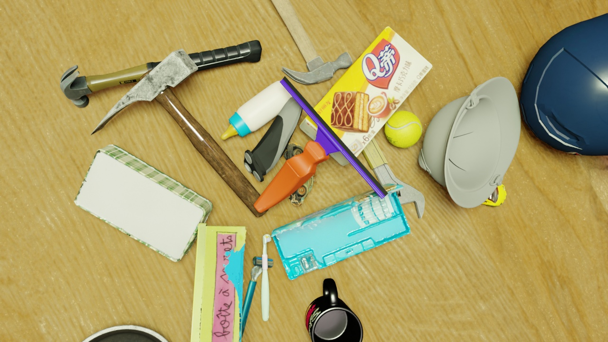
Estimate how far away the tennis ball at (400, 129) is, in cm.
78.0
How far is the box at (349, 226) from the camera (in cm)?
71.7
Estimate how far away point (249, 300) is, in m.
0.743
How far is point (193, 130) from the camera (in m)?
0.722
